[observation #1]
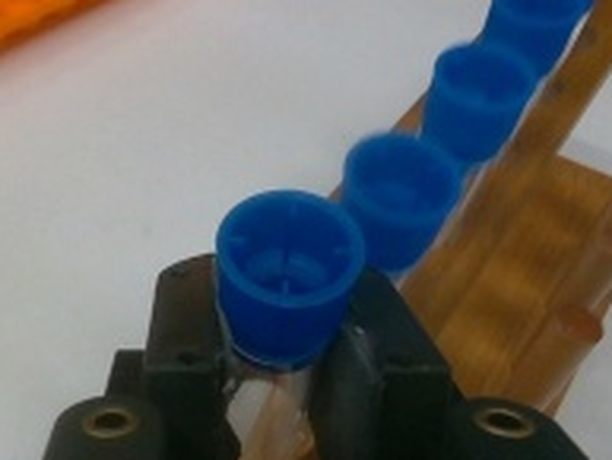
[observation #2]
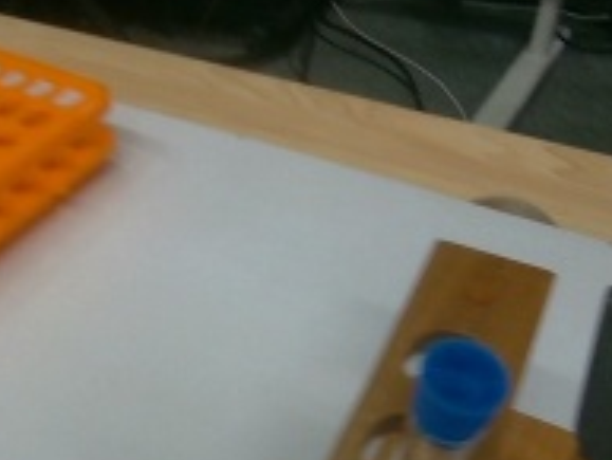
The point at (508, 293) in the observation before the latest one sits 234 mm from the camera.
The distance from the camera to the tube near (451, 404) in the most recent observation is 128 mm.
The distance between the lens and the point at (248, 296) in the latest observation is 316 mm.
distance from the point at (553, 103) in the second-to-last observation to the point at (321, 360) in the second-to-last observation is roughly 123 mm
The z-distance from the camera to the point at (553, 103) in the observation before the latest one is 185 mm.
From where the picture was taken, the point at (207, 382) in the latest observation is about 280 mm away.
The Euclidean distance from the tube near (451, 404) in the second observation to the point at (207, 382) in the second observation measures 168 mm.
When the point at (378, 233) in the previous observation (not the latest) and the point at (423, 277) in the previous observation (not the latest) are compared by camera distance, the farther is the point at (423, 277) in the previous observation (not the latest).
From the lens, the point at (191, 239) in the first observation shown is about 256 mm away.
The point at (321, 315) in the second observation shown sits 308 mm from the camera.
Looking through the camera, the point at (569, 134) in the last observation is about 1495 mm away.
